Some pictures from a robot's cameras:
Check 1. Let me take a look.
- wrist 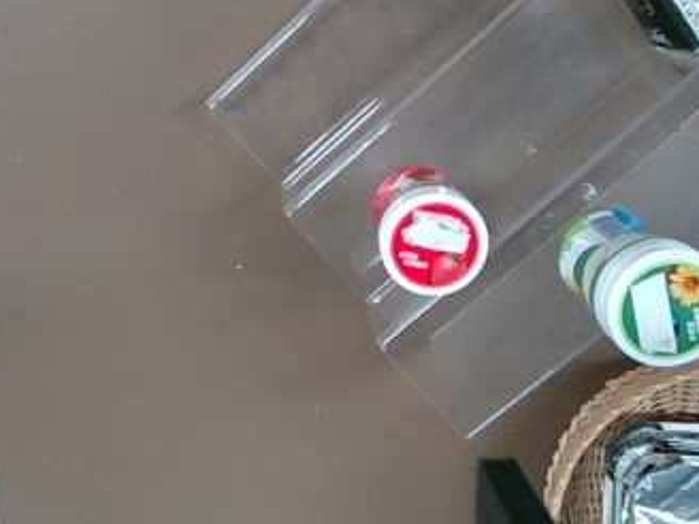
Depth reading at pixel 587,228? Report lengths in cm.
Approximately 43 centimeters

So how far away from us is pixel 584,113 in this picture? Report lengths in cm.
Approximately 57 centimeters

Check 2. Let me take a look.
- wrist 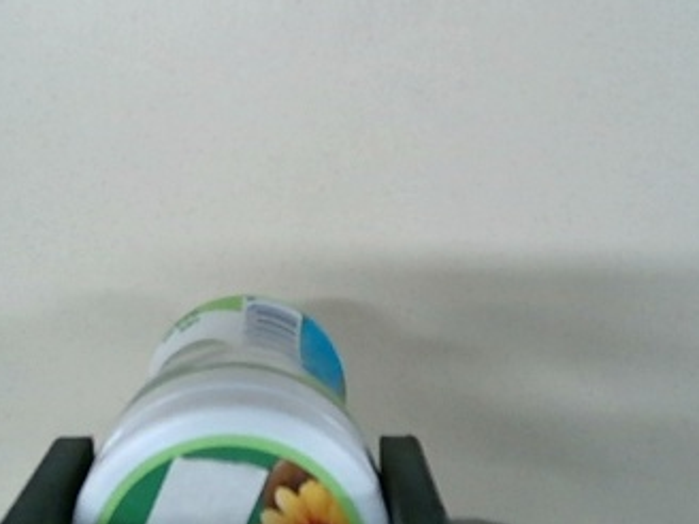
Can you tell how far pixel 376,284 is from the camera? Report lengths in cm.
Approximately 27 centimeters

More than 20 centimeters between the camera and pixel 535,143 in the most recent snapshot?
Yes

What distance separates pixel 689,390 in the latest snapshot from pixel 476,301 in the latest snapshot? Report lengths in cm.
Approximately 8 centimeters

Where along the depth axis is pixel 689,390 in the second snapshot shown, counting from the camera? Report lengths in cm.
Approximately 28 centimeters

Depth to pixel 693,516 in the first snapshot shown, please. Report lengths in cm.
Approximately 59 centimeters

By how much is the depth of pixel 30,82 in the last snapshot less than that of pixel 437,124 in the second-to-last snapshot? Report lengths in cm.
32 centimeters

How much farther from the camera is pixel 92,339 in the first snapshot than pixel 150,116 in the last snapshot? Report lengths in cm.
35 centimeters

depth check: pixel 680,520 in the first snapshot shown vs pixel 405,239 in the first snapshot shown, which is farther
Pixel 680,520 in the first snapshot shown

